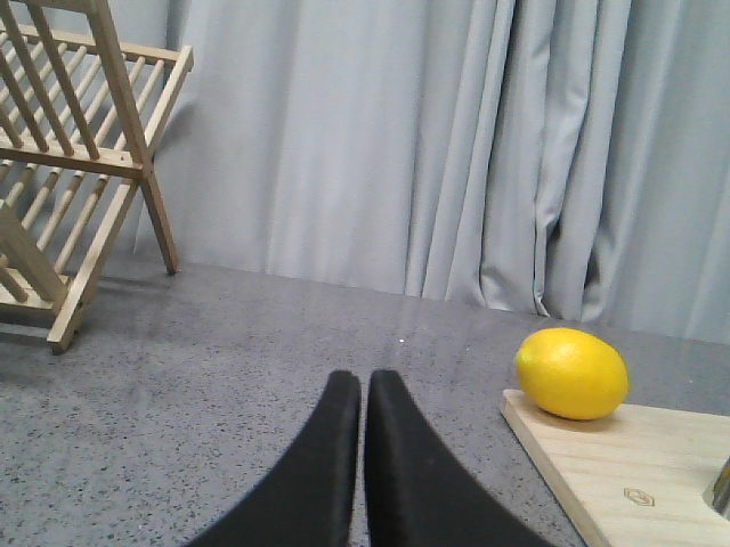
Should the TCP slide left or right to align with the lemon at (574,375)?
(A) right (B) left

A

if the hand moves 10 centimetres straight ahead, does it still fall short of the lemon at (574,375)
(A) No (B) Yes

B

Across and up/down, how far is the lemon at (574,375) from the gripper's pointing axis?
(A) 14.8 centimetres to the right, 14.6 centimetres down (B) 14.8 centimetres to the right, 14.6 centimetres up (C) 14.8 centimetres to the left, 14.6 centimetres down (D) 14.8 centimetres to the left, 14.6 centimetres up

A

